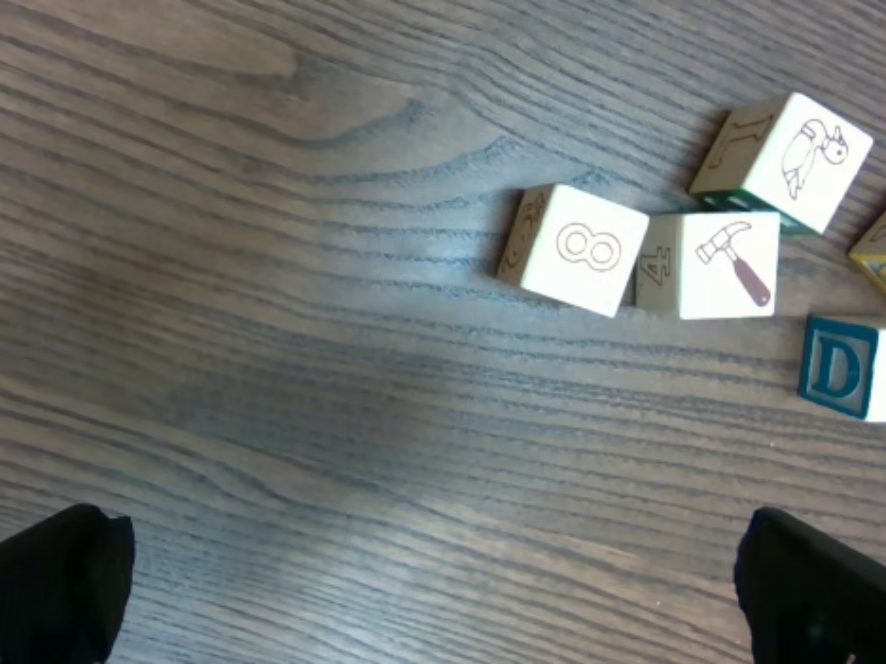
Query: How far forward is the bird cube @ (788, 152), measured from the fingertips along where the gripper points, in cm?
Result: approximately 10.5 cm
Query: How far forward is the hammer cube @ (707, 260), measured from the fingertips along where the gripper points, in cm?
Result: approximately 9.3 cm
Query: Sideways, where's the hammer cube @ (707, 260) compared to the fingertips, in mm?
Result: 85 mm right
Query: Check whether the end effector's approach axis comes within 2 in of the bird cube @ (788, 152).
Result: no
